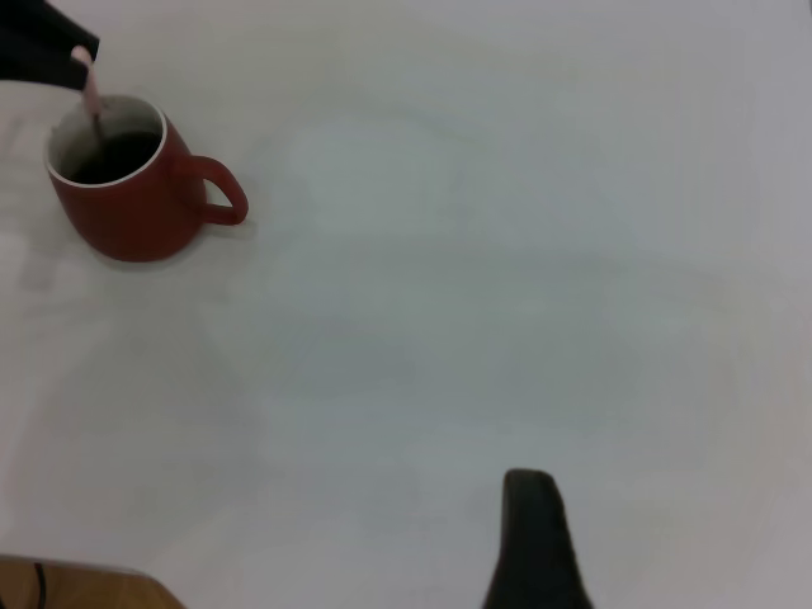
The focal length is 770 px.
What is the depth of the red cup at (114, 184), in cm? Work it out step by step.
True size ≈ 8.9 cm
Edges: (65, 208), (188, 150)
Size in the image = sqrt((188 - 65)^2 + (208 - 150)^2) = 136 px
Distance = focal length * true size / size in the image = 770 * 8.9 / 136 = 50.4 cm
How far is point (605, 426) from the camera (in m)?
0.502
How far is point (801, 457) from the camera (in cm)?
49.2
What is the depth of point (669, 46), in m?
0.669
